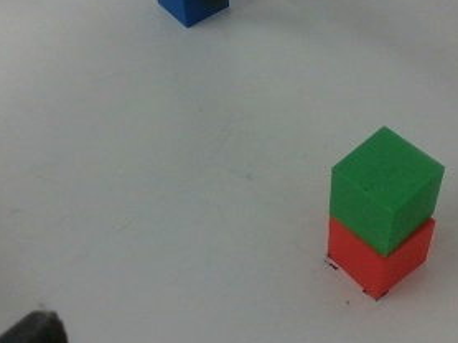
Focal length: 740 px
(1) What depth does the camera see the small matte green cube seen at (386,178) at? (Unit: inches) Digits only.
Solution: 17.6
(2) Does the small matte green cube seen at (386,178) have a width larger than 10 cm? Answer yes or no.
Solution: no
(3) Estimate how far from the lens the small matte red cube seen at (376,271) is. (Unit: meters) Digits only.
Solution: 0.493
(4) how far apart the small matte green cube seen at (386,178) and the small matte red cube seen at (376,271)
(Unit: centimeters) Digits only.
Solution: 7.8
